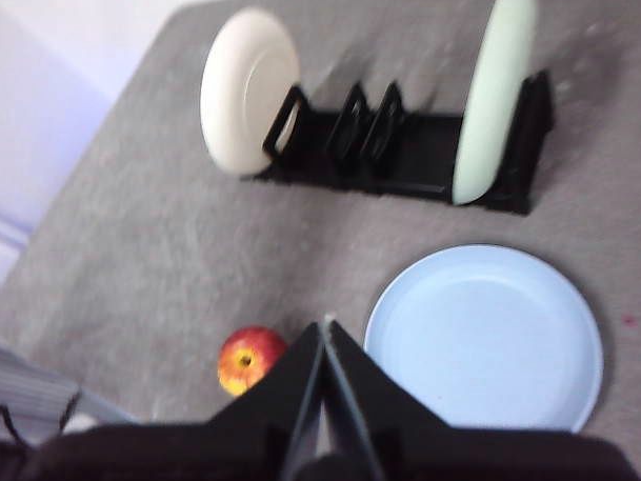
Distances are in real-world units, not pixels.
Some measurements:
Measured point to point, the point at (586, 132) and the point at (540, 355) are 23.5cm apart.
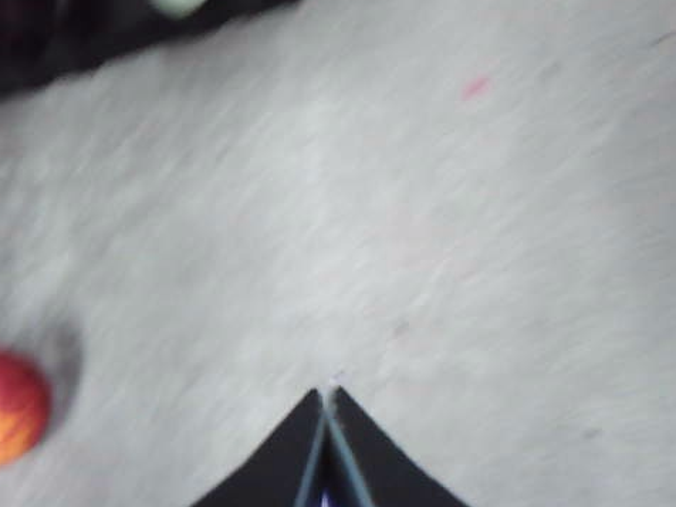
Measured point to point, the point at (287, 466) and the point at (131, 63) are 42.1cm apart.
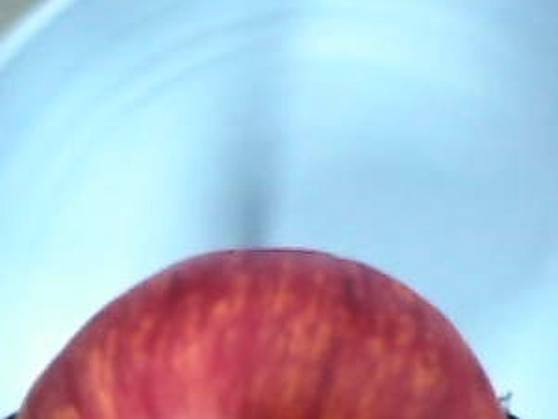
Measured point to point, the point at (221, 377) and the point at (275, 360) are 0.6cm apart.
